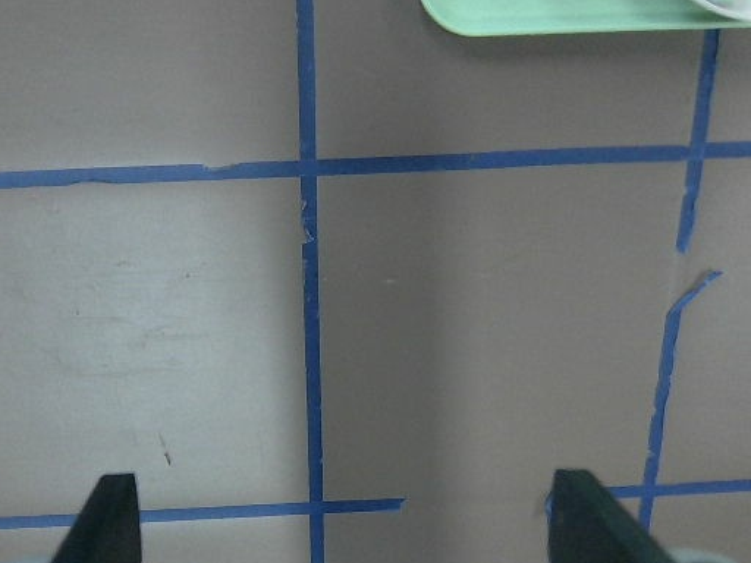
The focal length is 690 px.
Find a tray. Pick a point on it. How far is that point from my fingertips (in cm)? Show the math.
Where the fingertips would meet: pixel (343, 491), depth ≈ 15.9 cm
Tray: pixel (475, 5), depth ≈ 39.5 cm
Ahead = object depth − fingertip depth = 39.5 − 15.9 = 23.6 cm
Right of the fingertips ≈ 9.4 cm
Down from the fingertips ≈ -22.3 cm
Total distance = √(ahead² + right² + down²) = √(23.6² + 9.4² + (-22.3)²) = 33.8 cm
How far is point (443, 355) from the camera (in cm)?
45.7
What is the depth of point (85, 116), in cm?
40.6
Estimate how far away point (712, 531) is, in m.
0.51
